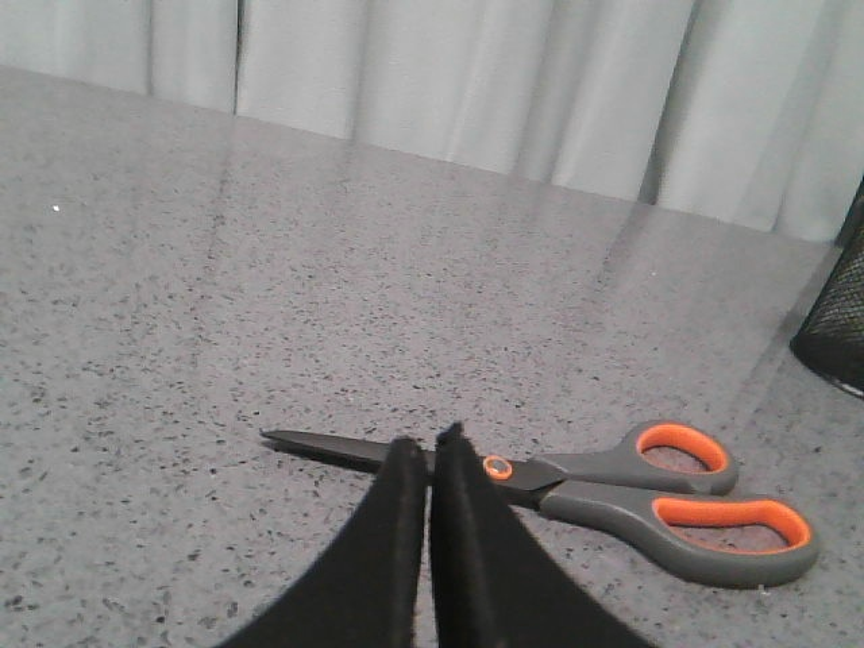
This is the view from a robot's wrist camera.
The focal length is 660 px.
Input: Lateral shift needed to align the end effector with the scissors near (x=631, y=498)? (in cm)
Output: 7.1 right
Input: How much reach is still needed along the approach axis to get level with the scissors near (x=631, y=498)? (in cm) Leave out the unit.
Output: 9.6
Input: In the wrist cam, what up/down offset separates the end effector's pointing axis from the scissors near (x=631, y=498)? (in cm)
Output: 7.6 down
